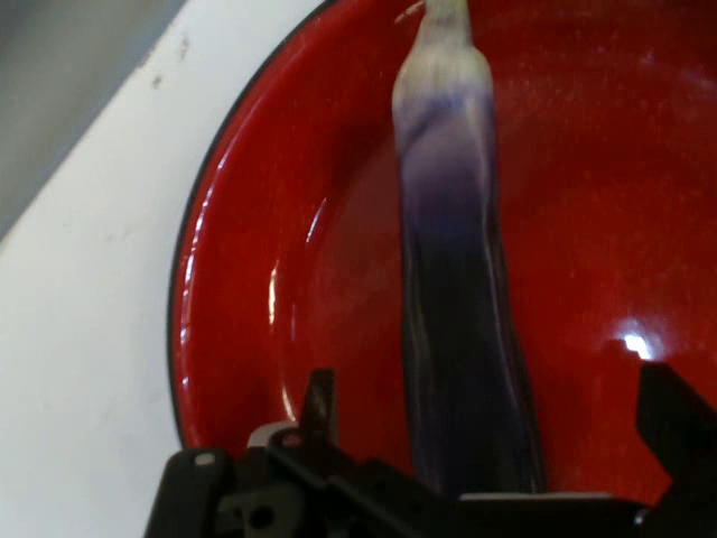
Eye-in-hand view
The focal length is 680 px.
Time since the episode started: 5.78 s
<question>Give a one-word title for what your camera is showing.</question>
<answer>Eggplant</answer>
<question>Tell me if the eggplant near (x=461, y=336) is nearer to the camera than 0.09 metres.</question>
<answer>no</answer>
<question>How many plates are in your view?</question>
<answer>There is one plate.</answer>
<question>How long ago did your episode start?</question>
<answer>5.78 s ago</answer>
<question>Quick one: depth of the spot at pixel (x=241, y=392)?</question>
<answer>roughly 0.228 metres</answer>
<question>So which is further, the spot at pixel (x=141, y=335) or the spot at pixel (x=437, y=257)?</question>
<answer>the spot at pixel (x=141, y=335)</answer>
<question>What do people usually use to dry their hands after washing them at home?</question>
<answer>A towel</answer>
<question>What's the distance from my viewpoint to the spot at pixel (x=305, y=204)?</question>
<answer>roughly 0.237 metres</answer>
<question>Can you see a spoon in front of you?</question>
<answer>No, there isn't one.</answer>
